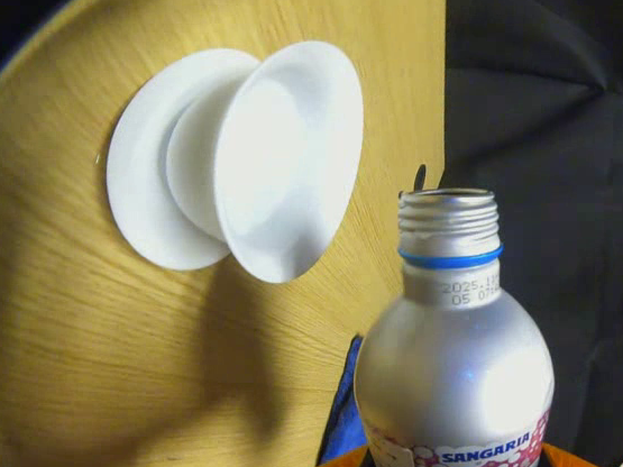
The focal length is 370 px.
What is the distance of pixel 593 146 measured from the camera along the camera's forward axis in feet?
1.34

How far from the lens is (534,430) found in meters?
0.07

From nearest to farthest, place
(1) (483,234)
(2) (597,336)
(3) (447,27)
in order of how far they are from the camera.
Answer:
(1) (483,234) → (2) (597,336) → (3) (447,27)

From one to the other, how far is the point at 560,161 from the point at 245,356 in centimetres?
51.8

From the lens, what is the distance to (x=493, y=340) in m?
0.07

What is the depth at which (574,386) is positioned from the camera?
0.961 ft

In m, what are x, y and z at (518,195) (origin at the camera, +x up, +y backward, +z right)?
(0.073, -0.468, 0.297)

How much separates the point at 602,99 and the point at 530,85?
12.2cm

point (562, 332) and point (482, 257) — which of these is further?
point (562, 332)

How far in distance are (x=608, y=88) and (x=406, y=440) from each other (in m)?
0.65

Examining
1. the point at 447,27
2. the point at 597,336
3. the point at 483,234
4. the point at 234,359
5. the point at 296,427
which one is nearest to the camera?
the point at 483,234

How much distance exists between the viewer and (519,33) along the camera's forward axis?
48.0cm

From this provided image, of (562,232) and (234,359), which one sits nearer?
(234,359)

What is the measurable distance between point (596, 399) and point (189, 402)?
1.371 feet

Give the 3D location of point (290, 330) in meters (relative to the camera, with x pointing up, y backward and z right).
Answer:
(-0.065, -0.215, -0.015)

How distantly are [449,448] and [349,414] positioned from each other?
24.7cm

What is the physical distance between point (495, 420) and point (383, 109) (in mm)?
287

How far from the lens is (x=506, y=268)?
0.42 m

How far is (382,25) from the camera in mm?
254

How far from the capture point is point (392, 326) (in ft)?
0.27

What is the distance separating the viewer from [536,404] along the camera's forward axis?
0.213 feet

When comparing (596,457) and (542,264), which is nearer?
(596,457)

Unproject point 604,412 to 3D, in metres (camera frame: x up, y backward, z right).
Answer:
(-0.229, -0.255, 0.315)
